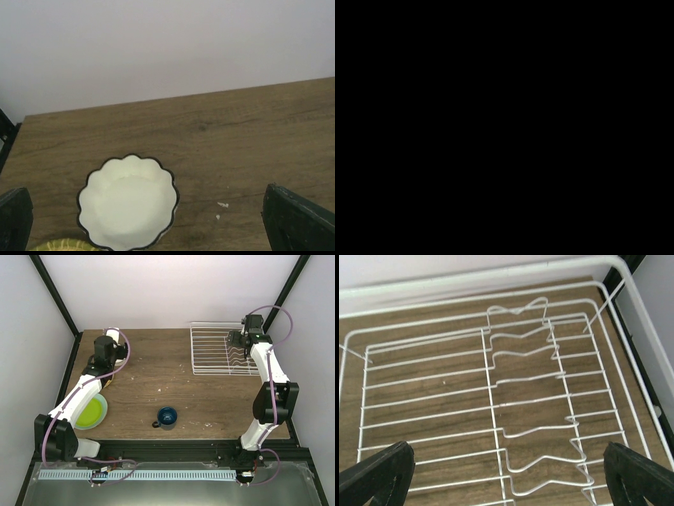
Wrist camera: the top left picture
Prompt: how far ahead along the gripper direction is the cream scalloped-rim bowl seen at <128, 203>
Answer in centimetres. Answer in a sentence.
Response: The axial distance from the jaws to the cream scalloped-rim bowl seen at <128, 203> is 20.3 centimetres.

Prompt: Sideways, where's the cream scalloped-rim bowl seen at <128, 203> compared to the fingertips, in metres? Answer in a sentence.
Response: The side offset from the fingertips to the cream scalloped-rim bowl seen at <128, 203> works out to 0.026 metres left.

